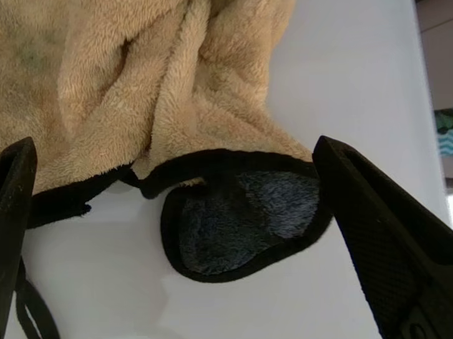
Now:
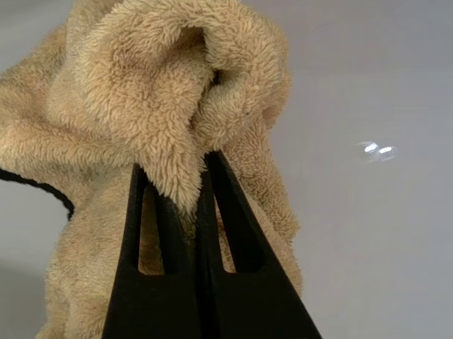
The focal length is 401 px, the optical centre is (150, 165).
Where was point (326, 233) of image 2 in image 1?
out of view
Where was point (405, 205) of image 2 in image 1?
out of view
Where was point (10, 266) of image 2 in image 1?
out of view
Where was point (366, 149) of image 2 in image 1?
out of view
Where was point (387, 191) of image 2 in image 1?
out of view
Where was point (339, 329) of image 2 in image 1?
out of view
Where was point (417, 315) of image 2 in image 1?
out of view
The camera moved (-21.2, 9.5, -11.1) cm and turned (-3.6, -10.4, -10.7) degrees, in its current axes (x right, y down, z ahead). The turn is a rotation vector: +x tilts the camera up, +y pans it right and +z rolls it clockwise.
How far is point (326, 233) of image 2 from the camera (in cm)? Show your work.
In image 1: out of view, so can't triangulate
Depth ≈ 30.2 cm
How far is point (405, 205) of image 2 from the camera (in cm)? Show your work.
In image 1: out of view, so can't triangulate
Depth ≈ 29.4 cm
